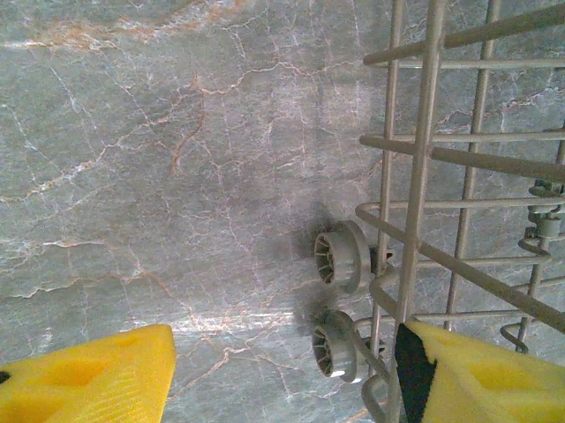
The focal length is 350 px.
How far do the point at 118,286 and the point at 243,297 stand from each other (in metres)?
0.06

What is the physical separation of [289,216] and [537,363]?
12.2 centimetres

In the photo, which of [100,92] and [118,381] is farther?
[100,92]

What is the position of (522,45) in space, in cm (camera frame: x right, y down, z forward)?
(13.5, -9.3, 19.1)

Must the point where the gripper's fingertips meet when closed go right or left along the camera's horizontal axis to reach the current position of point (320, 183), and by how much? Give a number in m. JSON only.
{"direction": "right", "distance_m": 0.020}

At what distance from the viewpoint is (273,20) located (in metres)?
0.15

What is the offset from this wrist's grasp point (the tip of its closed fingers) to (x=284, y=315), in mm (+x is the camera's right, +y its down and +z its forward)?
(2, 22, 99)

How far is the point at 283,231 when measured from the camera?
0.588ft

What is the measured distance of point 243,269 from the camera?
0.585ft

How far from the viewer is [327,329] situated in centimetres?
17.0

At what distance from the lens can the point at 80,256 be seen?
0.505 ft

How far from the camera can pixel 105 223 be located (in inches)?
6.03

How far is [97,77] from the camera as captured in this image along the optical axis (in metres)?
0.14

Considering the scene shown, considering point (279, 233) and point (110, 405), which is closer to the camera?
point (110, 405)

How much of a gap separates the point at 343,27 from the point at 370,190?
0.268 ft

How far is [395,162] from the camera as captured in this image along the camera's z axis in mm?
187

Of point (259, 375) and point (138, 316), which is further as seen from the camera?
point (259, 375)

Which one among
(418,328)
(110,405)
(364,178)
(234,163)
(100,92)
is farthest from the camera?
(364,178)

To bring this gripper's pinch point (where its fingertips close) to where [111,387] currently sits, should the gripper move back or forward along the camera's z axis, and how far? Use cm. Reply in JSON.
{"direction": "back", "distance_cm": 3.0}

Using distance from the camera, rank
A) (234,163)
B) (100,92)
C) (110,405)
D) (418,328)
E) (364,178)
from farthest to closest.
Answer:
(364,178) → (234,163) → (100,92) → (418,328) → (110,405)

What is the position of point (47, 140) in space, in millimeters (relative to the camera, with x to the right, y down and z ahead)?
(-93, -29, 139)

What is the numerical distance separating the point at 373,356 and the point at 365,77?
0.13 meters

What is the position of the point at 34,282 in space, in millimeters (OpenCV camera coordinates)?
(-107, 31, 151)

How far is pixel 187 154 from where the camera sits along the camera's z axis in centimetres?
15.6

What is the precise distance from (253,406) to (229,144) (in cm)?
15.2

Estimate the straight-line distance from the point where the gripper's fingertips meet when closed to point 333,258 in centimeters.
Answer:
6.3

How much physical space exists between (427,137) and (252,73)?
8.9 centimetres
